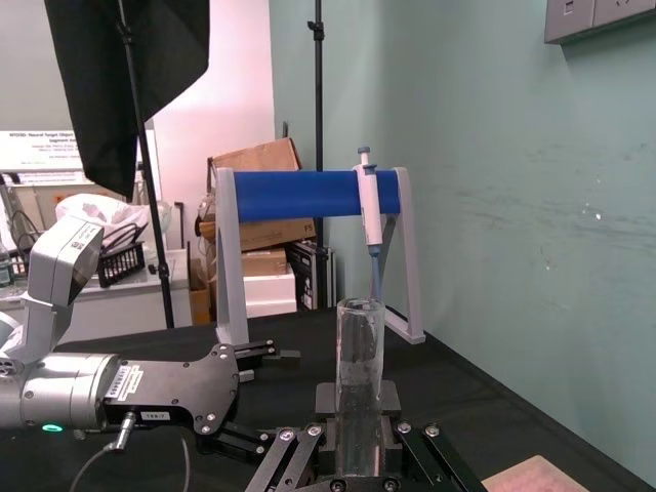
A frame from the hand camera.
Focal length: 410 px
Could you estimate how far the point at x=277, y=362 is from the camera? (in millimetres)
about 363 mm
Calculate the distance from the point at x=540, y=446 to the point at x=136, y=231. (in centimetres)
about 117.5 cm
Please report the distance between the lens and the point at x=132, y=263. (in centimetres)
about 123.7 cm
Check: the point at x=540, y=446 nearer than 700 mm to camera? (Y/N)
Y
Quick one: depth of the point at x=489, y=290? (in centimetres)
about 93.4 cm
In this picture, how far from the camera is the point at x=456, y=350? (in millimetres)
about 1071 mm
